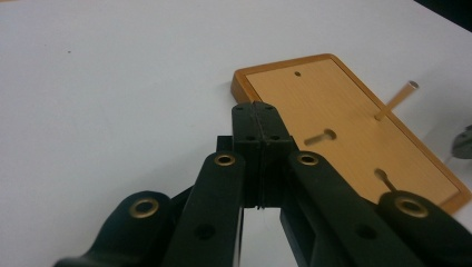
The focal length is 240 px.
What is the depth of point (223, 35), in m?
0.27
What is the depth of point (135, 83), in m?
0.20
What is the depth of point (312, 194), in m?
0.06
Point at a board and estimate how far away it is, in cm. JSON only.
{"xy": [344, 128], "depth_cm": 19.5}
